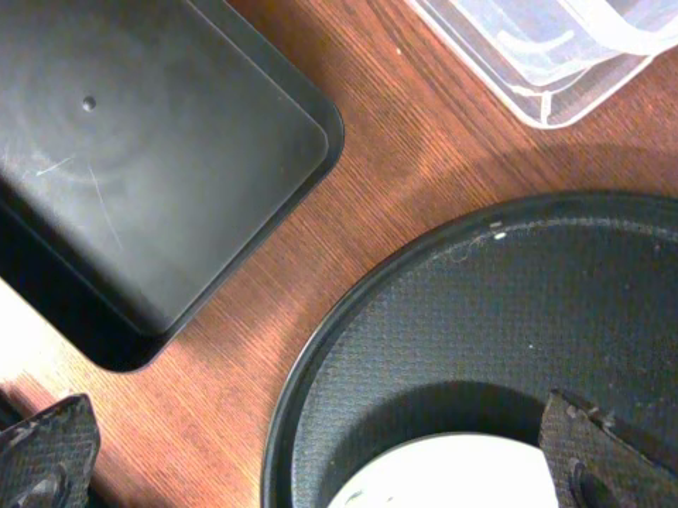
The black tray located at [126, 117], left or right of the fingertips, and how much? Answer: 11.6 centimetres left
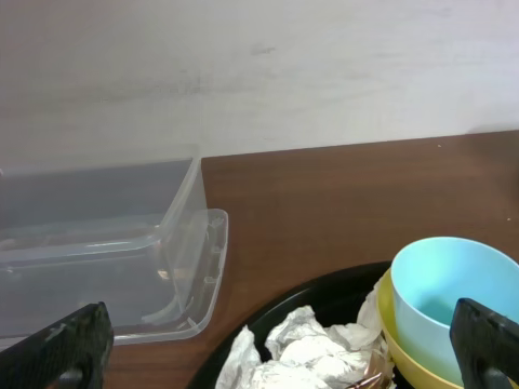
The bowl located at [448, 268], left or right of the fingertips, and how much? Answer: 12.7 centimetres right
